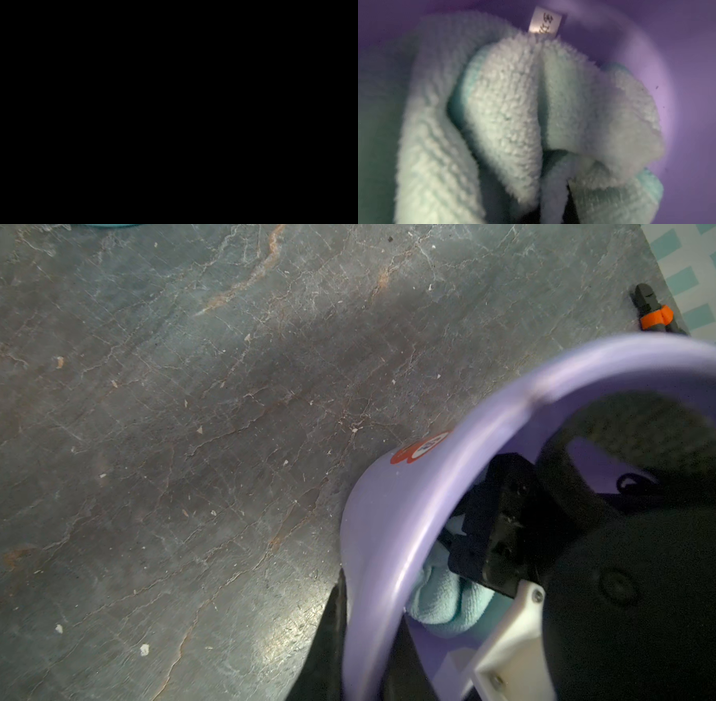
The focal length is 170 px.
Depth to the cloth at column 504, row 121, please. No need to be exact.
Answer: 6 centimeters.
Can you tell if point column 456, row 79 is more than 3 centimeters away from the camera? (Y/N)
Answer: Y.
How far is the cloth at column 504, row 121 to point column 583, row 4? No need to be exact.
Answer: About 7 centimeters apart.
what depth is point column 472, row 105 at
No need to be exact.
Answer: Its depth is about 6 centimeters.
Is point column 612, row 43 nearer to the point the photo was taken from than point column 407, row 53? (Y/N)
Answer: N.
From where this photo was taken, how far away is point column 538, row 172? No need to be exact.
Answer: About 7 centimeters.
So is point column 583, row 4 further from the camera than 4 centimeters, would you say? (Y/N)
Answer: Y.
What's the straight distance from point column 538, row 172 over to point column 472, row 105? No need to be exact.
Answer: Looks like 4 centimeters.
